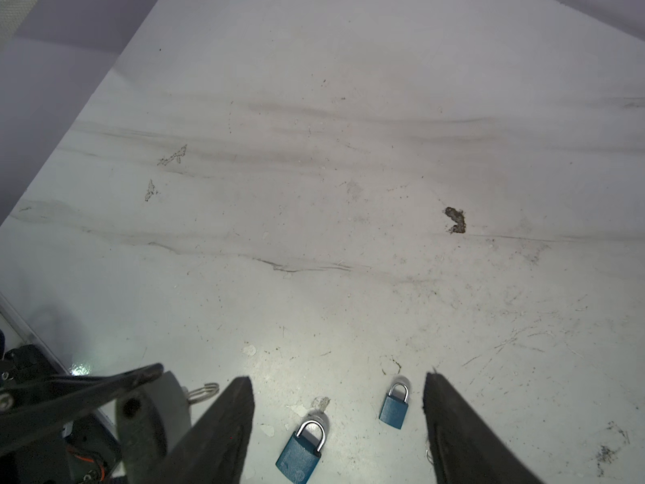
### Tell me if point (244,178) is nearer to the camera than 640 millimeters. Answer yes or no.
yes

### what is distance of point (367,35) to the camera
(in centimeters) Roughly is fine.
approx. 34 centimeters

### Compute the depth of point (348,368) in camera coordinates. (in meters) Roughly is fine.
approx. 0.31 meters

